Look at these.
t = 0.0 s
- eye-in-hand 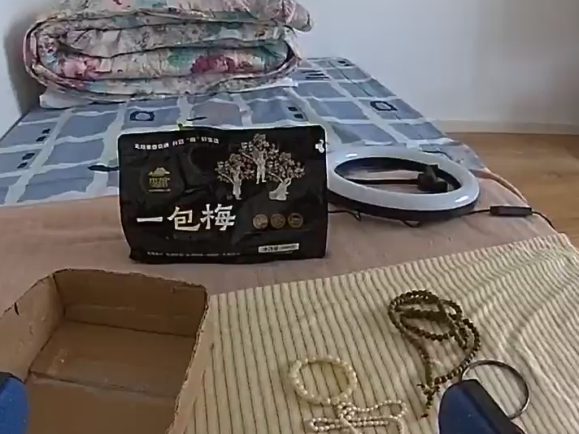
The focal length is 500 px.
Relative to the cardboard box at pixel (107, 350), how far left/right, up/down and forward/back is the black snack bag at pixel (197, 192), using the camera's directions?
78 mm to the right / 156 mm up / 112 mm forward.
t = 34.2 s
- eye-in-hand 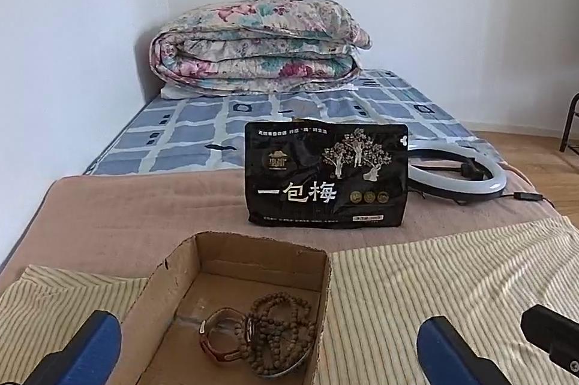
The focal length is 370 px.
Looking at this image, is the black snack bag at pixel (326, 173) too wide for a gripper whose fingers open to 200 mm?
No.
